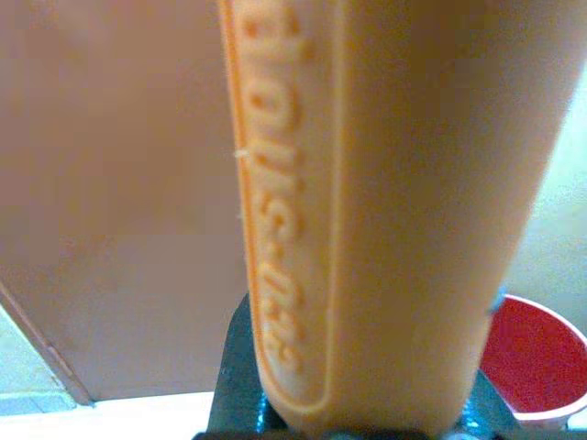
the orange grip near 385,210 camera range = 49 mm
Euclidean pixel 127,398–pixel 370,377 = 996 mm
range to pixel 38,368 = 885 mm
